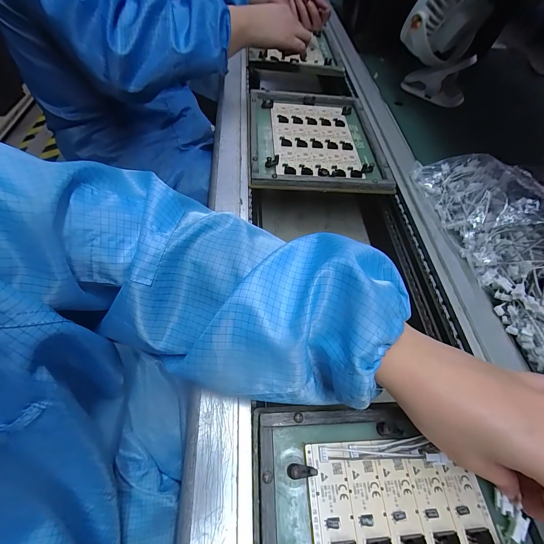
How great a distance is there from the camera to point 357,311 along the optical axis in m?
0.166

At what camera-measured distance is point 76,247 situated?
18.8 cm

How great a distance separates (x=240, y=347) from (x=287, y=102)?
47.2 cm

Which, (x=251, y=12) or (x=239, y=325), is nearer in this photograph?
(x=239, y=325)

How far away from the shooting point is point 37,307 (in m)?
0.172

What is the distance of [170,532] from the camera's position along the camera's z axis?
0.342 m

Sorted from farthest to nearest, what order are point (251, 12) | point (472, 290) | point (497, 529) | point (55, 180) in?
point (251, 12) → point (472, 290) → point (497, 529) → point (55, 180)

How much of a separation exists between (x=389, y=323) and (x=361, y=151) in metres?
0.356

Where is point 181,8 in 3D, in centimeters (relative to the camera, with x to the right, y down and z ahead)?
(-13.6, -39.7, 41.6)

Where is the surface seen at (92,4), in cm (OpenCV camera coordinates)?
(-21.5, -32.1, 33.1)

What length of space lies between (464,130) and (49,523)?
110.2 cm

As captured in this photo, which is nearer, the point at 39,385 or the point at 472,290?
the point at 39,385

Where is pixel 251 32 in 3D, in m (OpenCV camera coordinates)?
(-0.035, -0.411, 0.474)

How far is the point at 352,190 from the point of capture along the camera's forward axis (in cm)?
38.3

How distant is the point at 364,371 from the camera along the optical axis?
161 mm

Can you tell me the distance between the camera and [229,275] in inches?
8.22

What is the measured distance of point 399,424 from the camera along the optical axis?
0.221 meters

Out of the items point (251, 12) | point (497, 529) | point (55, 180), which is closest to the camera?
point (55, 180)

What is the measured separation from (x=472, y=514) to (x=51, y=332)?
0.319m

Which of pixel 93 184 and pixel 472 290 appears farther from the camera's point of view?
pixel 472 290

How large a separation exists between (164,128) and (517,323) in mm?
722

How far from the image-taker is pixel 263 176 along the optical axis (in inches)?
14.61

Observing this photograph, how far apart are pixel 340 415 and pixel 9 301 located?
235 millimetres
